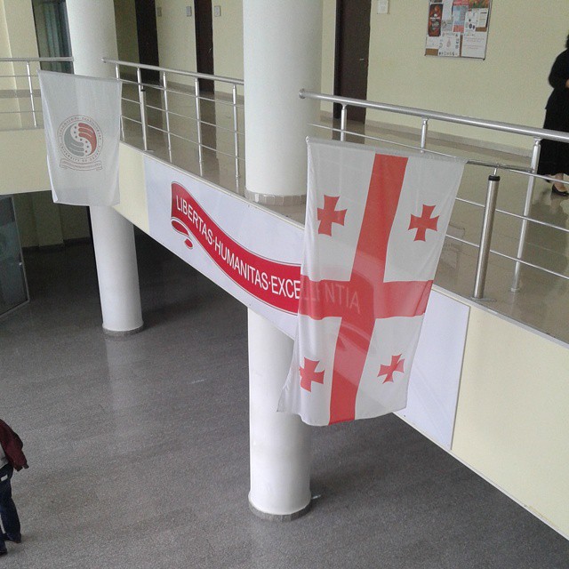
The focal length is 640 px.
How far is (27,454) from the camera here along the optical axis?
5312mm

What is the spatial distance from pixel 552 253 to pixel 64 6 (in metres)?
8.46

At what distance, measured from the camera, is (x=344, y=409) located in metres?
2.42

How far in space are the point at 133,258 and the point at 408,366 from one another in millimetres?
5459

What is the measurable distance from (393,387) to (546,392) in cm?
55

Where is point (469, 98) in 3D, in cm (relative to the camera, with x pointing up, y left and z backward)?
(164, -163, -565)

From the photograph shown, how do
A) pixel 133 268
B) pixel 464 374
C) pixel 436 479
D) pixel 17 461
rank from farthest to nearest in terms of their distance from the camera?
pixel 133 268
pixel 436 479
pixel 17 461
pixel 464 374

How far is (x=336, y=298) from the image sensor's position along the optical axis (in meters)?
2.27

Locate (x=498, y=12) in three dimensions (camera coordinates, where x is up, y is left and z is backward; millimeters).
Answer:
(2248, -1764, -5289)

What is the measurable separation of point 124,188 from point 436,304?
12.3ft

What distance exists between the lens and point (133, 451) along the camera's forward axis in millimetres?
5367

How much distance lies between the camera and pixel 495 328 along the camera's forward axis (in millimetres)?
2189

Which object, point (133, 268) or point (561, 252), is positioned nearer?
point (561, 252)

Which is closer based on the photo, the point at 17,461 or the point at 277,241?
the point at 277,241

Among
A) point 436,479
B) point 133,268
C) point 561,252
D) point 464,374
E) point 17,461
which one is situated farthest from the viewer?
point 133,268

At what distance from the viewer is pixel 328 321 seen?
90.1 inches

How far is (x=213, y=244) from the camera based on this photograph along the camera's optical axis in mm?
3996

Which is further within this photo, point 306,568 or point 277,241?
point 306,568

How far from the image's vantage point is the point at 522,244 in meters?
2.35

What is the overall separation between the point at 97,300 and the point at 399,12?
5.19 meters

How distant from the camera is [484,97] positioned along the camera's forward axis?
18.1 ft

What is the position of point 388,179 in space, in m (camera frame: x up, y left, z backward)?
(0.35, -0.34, -2.11)

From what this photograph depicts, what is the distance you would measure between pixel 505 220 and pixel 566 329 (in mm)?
1518
